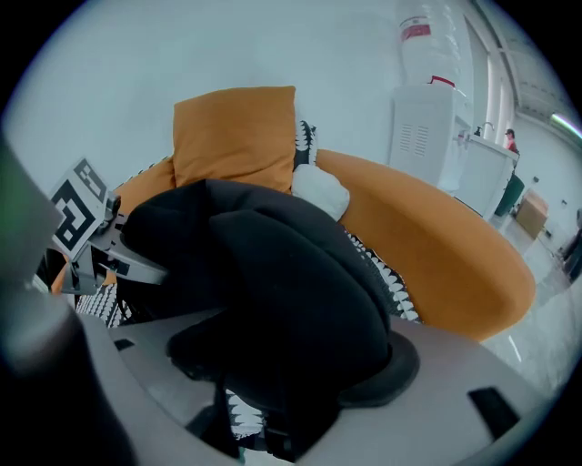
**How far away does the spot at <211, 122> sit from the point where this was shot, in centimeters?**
Around 24.5 cm.

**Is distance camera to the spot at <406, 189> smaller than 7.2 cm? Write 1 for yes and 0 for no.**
0

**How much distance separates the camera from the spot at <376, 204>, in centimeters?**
I'd estimate 22.7 cm.

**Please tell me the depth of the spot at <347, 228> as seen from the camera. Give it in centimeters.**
Somewhere near 33.2 cm.

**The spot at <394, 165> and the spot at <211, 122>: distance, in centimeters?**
My estimate is 76.1 cm.

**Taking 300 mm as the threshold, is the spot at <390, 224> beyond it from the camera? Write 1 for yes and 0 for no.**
0

